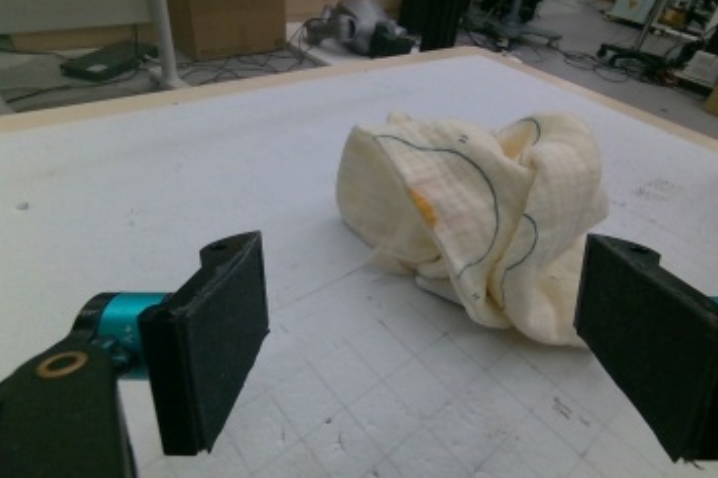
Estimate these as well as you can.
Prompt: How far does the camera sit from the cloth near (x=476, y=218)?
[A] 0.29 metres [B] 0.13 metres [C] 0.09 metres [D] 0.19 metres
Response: [D]

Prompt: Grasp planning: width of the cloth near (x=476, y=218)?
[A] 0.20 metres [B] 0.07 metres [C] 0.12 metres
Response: [C]

